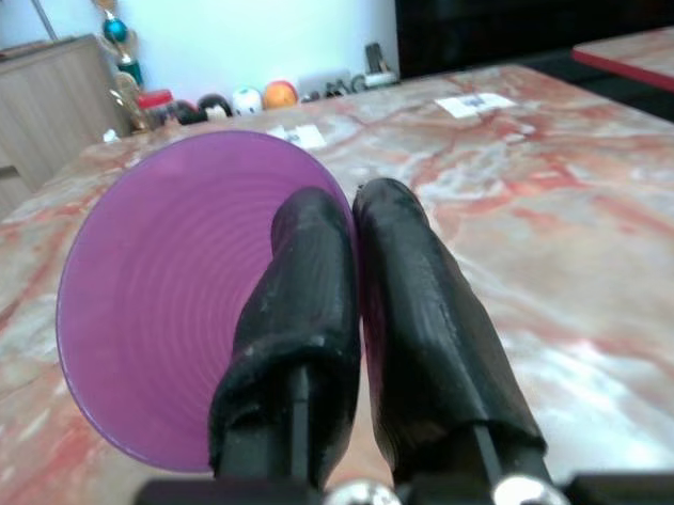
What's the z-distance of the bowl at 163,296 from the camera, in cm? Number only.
11.2
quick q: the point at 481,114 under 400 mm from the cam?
No
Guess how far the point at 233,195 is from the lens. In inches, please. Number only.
4.5
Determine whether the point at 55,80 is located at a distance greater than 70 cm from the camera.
Yes
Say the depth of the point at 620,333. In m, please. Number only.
0.269
